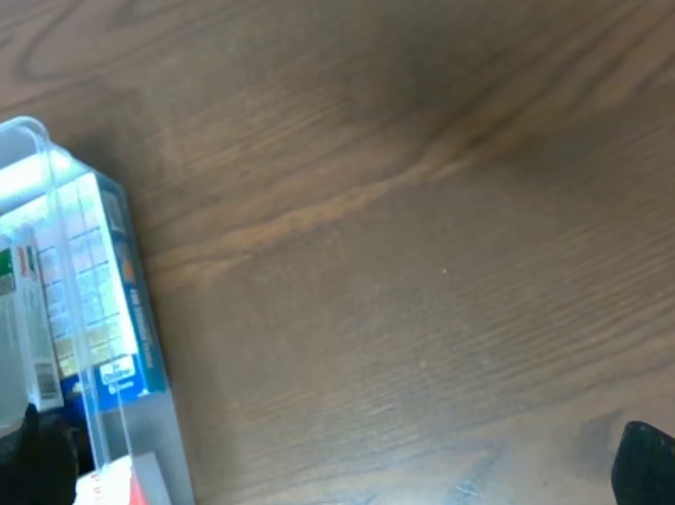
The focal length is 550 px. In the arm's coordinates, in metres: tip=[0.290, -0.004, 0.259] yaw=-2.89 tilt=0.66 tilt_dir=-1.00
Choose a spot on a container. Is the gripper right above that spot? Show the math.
Container: pixel (5, 167)
Going straight down, the gripper lands at: (447, 397)
Offset right in the picture ~ -0.297 m
Offset up in the picture ~ 0.156 m
Picture right, in the arm's axes = (cos(yaw), sin(yaw)) = (cos(-2.89), sin(-2.89)) = (-0.969, -0.249)
Picture up, in the arm's axes = (-sin(yaw), cos(yaw)) = (0.249, -0.969)
Move = offset right * picture right + offset up * picture up = -0.297 * (-0.969, -0.249) + 0.156 * (0.249, -0.969) = (0.327, -0.077) m
New position = tip + move = (0.290, -0.004) + (0.327, -0.077) = (0.617, -0.081) m
Distance to move = sqrt(0.327**2 + (-0.077)**2) = 0.336 m
Lined up (within 0.02 m)? 0.336 >= 0.02, so no
